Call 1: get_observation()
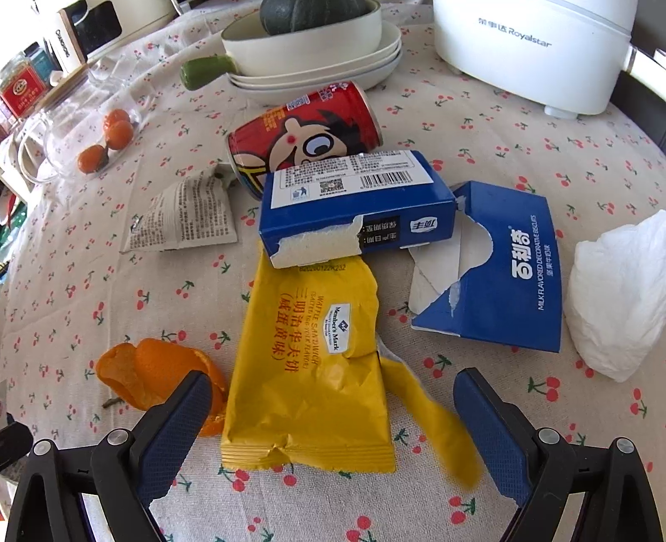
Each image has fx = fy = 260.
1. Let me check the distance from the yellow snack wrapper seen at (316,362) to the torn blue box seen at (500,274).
8.8 cm
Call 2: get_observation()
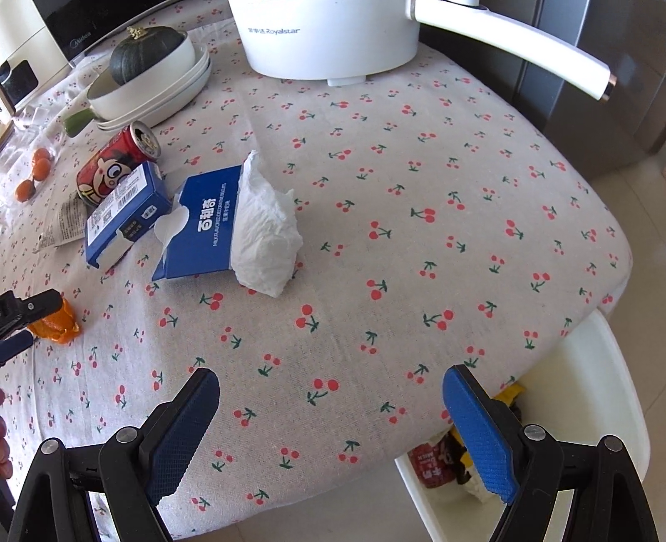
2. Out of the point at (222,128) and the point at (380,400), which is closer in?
the point at (380,400)
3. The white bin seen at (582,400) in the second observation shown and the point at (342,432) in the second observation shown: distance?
28.8 cm
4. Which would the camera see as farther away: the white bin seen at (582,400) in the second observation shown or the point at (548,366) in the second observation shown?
the point at (548,366) in the second observation shown
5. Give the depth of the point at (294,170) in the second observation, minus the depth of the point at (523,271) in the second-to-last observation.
11.5 cm
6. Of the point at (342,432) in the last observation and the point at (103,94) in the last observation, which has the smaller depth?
the point at (342,432) in the last observation
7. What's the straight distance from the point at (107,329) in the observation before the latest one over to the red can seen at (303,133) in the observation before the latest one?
18.0 cm
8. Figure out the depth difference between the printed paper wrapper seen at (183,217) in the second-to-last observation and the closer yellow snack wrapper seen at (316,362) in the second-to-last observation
4.2 cm
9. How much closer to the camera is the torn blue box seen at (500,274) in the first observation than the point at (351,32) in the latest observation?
10.4 cm
